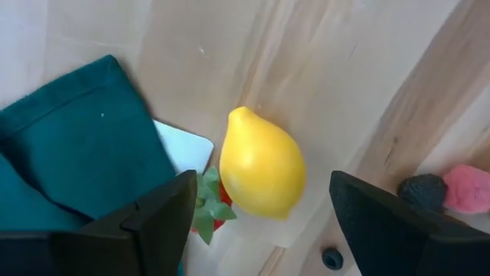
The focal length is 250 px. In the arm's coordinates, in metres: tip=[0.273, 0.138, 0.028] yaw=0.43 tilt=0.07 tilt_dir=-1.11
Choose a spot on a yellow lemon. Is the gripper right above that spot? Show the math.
Yellow lemon: pixel (262, 162)
Going straight down, the gripper lands at: (268, 170)
Offset right in the picture ≈ -0.002 m
Offset up in the picture ≈ 0.004 m
Picture right, in the arm's axes = (cos(yaw), sin(yaw)) = (cos(0.43), sin(0.43)) = (0.909, 0.417)
Picture up, in the arm's axes = (-sin(yaw), cos(yaw)) = (-0.417, 0.909)
Move = offset right × picture right + offset up × picture up = -0.002 × (0.909, 0.417) + 0.004 × (-0.417, 0.909) = (-0.003, 0.003) m
Goal = tip + move = (0.273, 0.138) + (-0.003, 0.003) = (0.270, 0.141) m
Length of the move = √((-0.003)² + 0.003²) = 0.004 m
Lined up (within 0.02 m)? 0.004 < 0.02, so yes
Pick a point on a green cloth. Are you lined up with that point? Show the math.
Green cloth: pixel (73, 146)
Going straight down, the gripper lands at: (268, 170)
Offset right in the picture ≈ -0.108 m
Offset up in the picture ≈ 0.004 m
Picture right, in the arm's axes = (cos(yaw), sin(yaw)) = (cos(0.43), sin(0.43)) = (0.909, 0.417)
Picture up, in the arm's axes = (-sin(yaw), cos(yaw)) = (-0.417, 0.909)
Move = offset right × picture right + offset up × picture up = -0.108 × (0.909, 0.417) + 0.004 × (-0.417, 0.909) = (-0.100, -0.041) m
Goal = tip + move = (0.273, 0.138) + (-0.100, -0.041) = (0.173, 0.097) m
Length of the move = √((-0.100)² + (-0.041)²) = 0.108 m
Lined up (within 0.02 m)? 0.108 ≥ 0.02, so no
